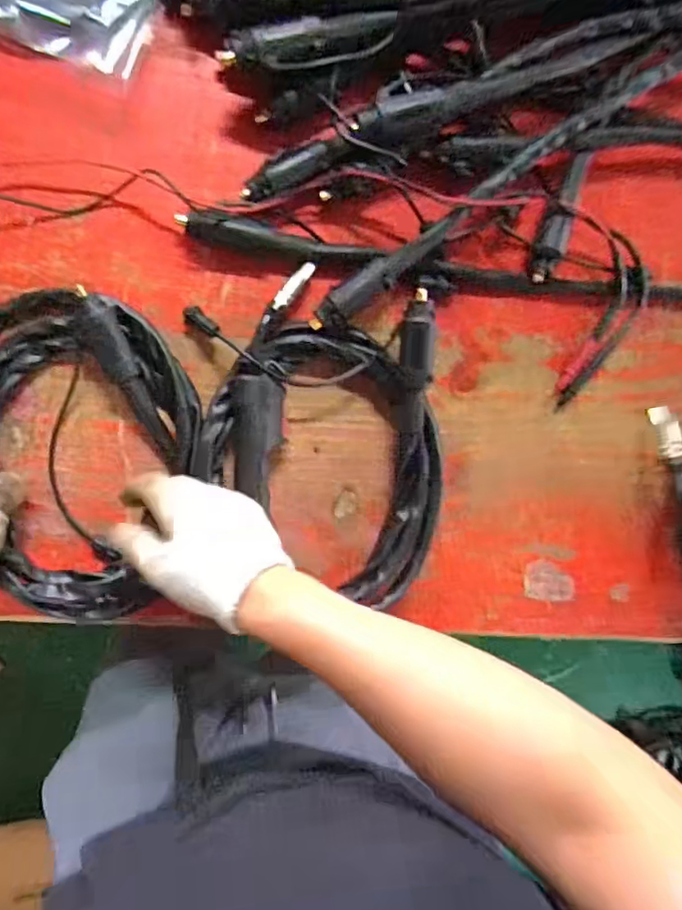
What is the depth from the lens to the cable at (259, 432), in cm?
58.7
